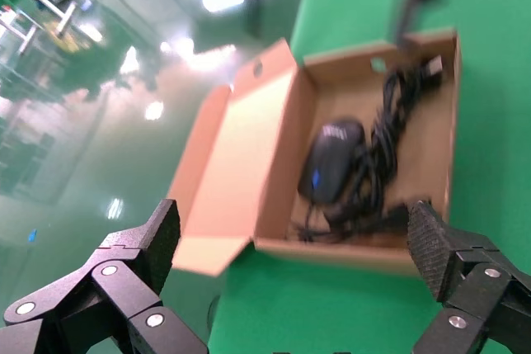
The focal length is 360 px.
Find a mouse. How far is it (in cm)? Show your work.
Position in the image: (331, 156)
Opposite edges: (308, 199), (354, 119)
Span in pixels = √((354 - 308)² + (199 - 119)²) = 92 px
Physical span ≈ 10.7 cm
Distance from the camera = focal length × physical span / span in pixels = 360 × 10.7 / 92 = 41.9 cm
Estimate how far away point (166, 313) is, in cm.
8.8
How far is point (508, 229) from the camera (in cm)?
30.3
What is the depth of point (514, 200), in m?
0.308
